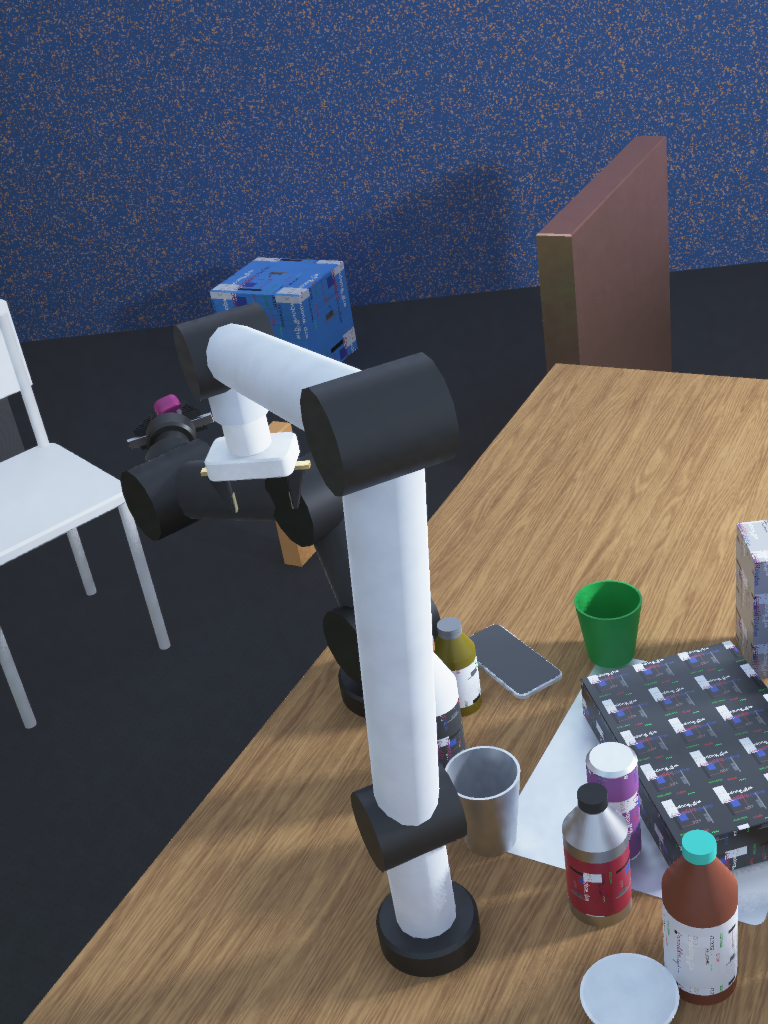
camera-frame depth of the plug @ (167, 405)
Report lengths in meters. 1.84 meters.
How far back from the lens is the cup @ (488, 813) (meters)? 1.31 meters.
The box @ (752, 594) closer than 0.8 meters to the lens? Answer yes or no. No.
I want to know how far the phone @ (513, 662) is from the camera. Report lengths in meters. 1.63 meters.
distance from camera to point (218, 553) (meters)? 3.45 meters.
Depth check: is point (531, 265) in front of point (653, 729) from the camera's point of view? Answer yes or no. No.
